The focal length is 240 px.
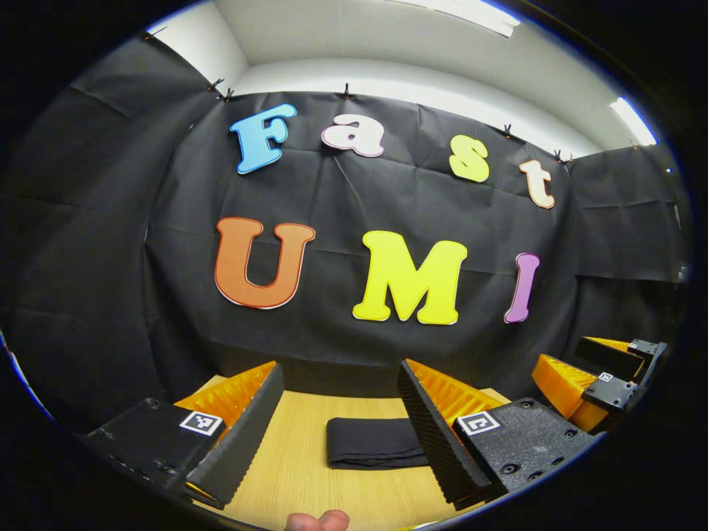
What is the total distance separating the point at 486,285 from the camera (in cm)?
72.0

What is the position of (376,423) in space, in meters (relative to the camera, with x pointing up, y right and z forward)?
(-0.482, 0.065, 0.500)

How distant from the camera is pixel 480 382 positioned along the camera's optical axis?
0.726 m

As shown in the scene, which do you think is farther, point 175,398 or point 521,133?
point 521,133

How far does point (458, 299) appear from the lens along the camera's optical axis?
70.7 centimetres

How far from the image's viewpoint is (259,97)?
73.1 centimetres

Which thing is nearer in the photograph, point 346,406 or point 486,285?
point 346,406

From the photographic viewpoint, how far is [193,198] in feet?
2.074

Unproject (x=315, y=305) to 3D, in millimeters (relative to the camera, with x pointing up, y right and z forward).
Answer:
(-129, -109, 652)

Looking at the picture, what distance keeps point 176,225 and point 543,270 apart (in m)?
1.356

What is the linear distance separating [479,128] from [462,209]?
52.3cm

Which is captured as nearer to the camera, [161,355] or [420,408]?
[420,408]

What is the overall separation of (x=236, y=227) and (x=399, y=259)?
1.683ft

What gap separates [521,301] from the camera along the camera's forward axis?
27.81 inches

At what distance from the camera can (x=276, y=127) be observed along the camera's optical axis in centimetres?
73.1

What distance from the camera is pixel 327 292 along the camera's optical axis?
2.165ft

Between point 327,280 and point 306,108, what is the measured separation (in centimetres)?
79.1
